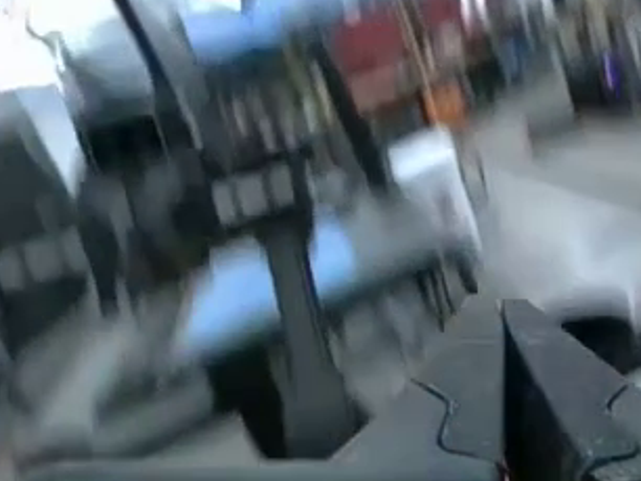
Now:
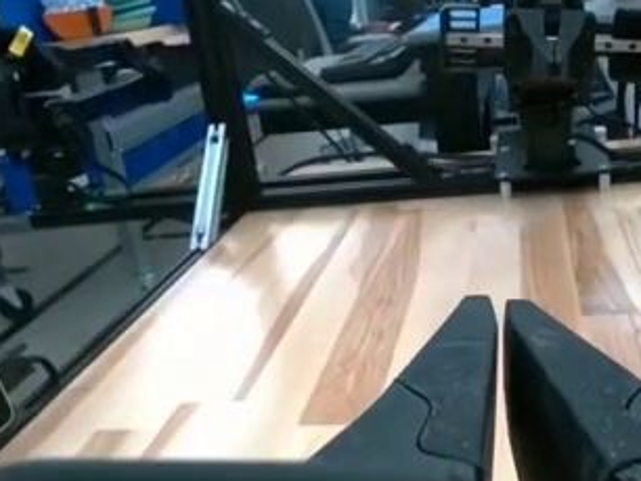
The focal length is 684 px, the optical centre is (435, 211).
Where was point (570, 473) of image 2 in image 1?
on the gripper
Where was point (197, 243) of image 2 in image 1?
out of view
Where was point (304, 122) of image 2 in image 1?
hidden
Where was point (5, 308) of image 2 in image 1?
out of view
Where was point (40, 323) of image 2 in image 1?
out of view
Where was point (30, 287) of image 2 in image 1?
out of view
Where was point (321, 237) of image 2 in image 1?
out of view
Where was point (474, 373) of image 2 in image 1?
on the gripper
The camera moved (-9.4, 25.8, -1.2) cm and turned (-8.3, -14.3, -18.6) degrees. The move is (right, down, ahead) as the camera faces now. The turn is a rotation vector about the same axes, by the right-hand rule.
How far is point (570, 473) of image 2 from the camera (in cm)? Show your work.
In image 1: it moves with the camera, so can't triangulate
Depth ≈ 6.9 cm
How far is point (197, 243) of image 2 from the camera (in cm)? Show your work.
In image 1: out of view, so can't triangulate
Depth ≈ 71.7 cm
